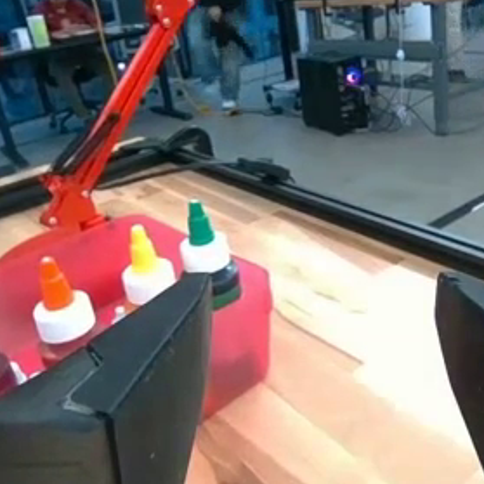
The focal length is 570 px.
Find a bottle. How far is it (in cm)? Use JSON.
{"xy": [205, 250], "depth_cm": 31.8}
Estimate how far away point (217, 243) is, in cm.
32.2
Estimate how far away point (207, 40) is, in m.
3.98
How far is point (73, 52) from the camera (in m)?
3.54
